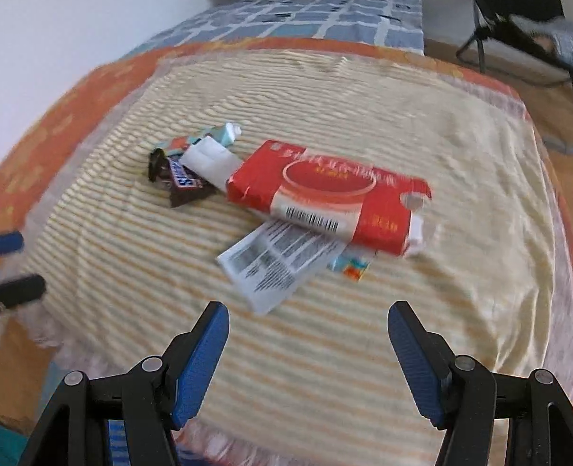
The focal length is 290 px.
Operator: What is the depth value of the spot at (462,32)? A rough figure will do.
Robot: 113 centimetres
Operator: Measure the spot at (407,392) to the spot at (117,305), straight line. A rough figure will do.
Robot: 22 centimetres
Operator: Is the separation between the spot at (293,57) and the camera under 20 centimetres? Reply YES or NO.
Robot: NO
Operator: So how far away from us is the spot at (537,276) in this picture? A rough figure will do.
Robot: 18 centimetres
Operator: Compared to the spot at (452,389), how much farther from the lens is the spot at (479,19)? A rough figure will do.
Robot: 71 centimetres
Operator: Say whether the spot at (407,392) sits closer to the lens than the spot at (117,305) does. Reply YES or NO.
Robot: YES
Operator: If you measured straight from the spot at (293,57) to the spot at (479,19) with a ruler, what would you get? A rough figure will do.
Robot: 109 centimetres
